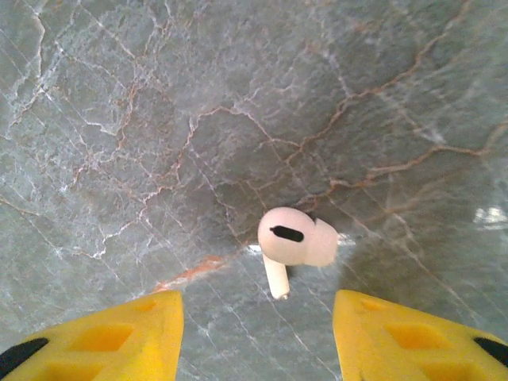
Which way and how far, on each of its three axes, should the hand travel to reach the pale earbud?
9 millimeters right, 22 millimeters up and 1 millimeter forward
